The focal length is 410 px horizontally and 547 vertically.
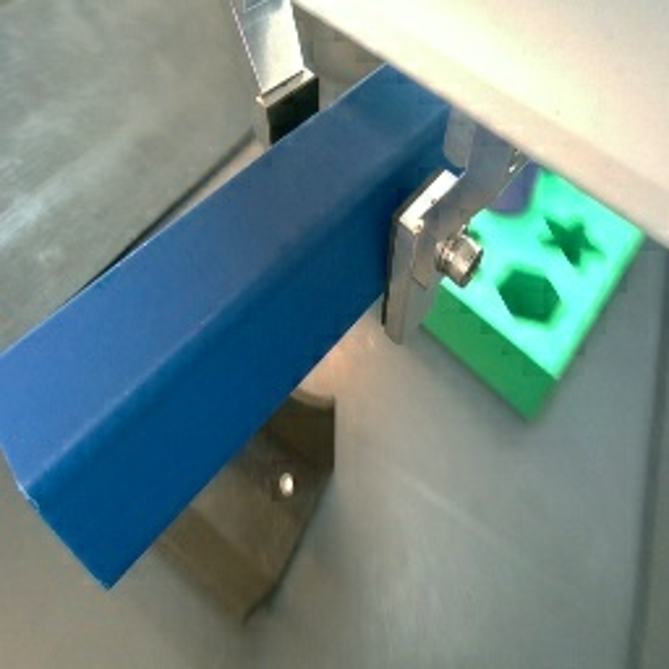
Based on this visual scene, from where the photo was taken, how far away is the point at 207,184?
1.636 ft

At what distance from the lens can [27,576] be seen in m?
0.278

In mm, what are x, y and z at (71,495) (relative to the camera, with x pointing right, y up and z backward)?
(-49, -23, -77)

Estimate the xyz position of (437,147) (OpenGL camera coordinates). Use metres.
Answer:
(0.034, 0.043, -0.123)

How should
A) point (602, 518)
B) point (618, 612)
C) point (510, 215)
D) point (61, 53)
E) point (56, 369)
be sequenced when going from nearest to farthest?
point (56, 369)
point (618, 612)
point (602, 518)
point (510, 215)
point (61, 53)

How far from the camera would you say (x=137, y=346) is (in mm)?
85

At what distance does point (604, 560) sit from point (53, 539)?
391mm

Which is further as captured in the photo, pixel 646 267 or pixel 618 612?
pixel 646 267

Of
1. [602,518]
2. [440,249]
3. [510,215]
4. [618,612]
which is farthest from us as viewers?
[510,215]

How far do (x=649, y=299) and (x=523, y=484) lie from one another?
0.736ft

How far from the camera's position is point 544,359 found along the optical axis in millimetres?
305

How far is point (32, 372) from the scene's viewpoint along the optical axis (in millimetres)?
82

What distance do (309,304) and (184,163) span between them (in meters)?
0.436

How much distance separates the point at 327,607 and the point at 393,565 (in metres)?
0.049

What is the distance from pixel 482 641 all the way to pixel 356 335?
0.670 feet

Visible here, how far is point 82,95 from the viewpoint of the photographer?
42.6 centimetres

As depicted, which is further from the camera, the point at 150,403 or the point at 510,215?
the point at 510,215

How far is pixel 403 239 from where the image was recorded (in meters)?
0.109

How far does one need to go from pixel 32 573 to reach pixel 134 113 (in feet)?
1.174

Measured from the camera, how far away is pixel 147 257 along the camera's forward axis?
0.096 meters

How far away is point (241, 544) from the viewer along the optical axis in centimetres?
28.1

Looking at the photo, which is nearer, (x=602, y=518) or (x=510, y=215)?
(x=602, y=518)

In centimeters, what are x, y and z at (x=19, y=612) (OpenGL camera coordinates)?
(-20.3, -13.8, -26.7)
